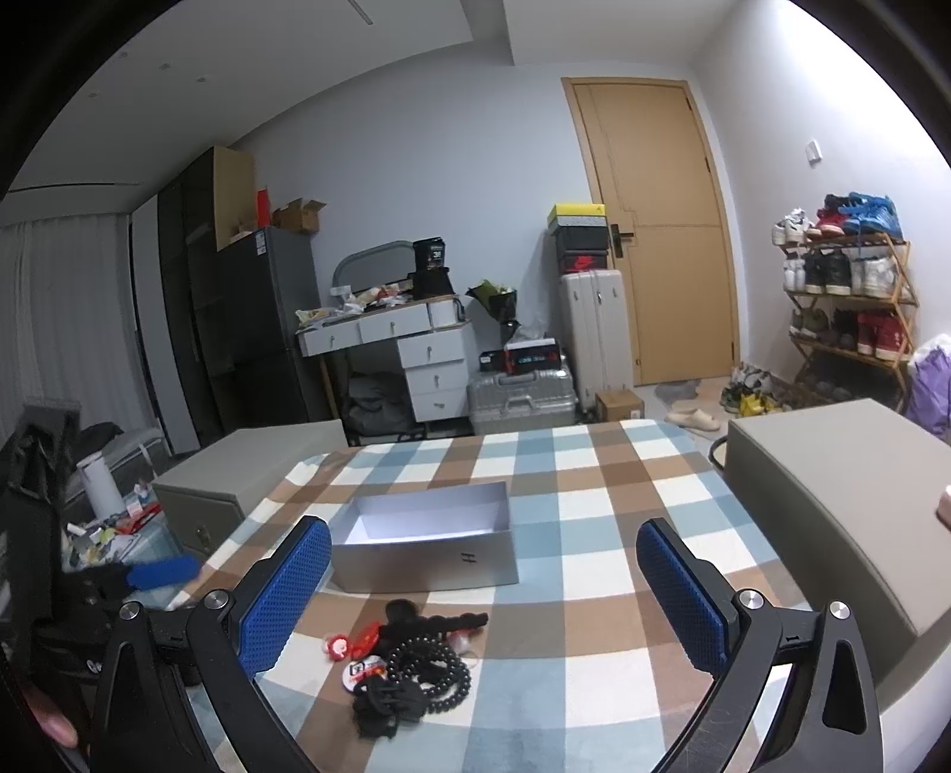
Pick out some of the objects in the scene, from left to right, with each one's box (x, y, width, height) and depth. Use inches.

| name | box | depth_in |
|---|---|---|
| black refrigerator | [215, 227, 115, 200] | 69.5 |
| brown cardboard box | [272, 199, 54, 35] | 76.5 |
| silver cardboard box | [329, 482, 190, 111] | 12.1 |
| black beaded bracelet | [387, 636, 84, 77] | 8.9 |
| silver suitcase | [468, 365, 110, 70] | 64.3 |
| silver suitcase | [560, 270, 74, 140] | 64.3 |
| brown cardboard box | [596, 389, 49, 34] | 59.4 |

